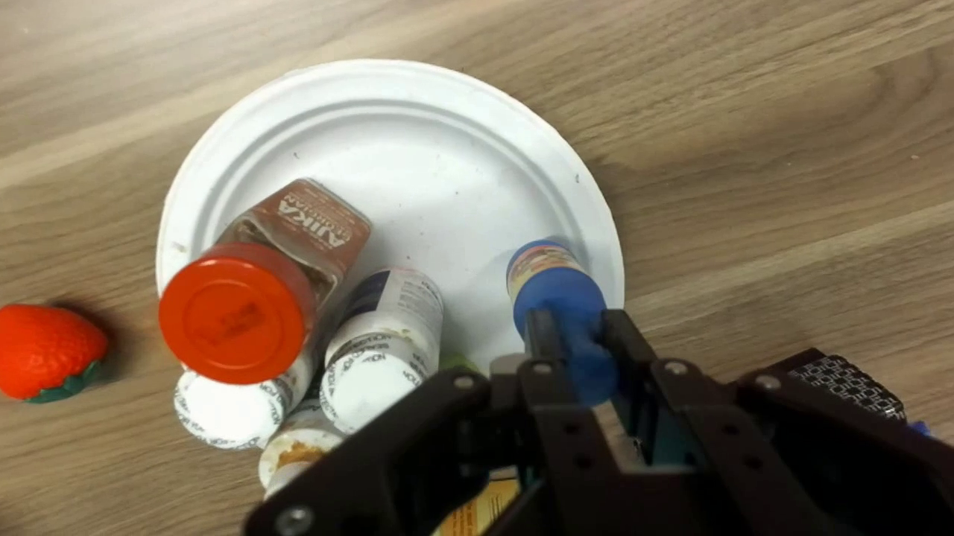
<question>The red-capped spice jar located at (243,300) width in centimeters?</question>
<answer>about 3.8 cm</answer>
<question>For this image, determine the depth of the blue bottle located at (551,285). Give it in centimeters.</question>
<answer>about 18.4 cm</answer>
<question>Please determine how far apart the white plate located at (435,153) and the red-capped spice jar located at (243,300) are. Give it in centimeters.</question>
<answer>about 12.1 cm</answer>
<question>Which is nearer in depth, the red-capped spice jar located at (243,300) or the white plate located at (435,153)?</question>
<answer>the red-capped spice jar</answer>
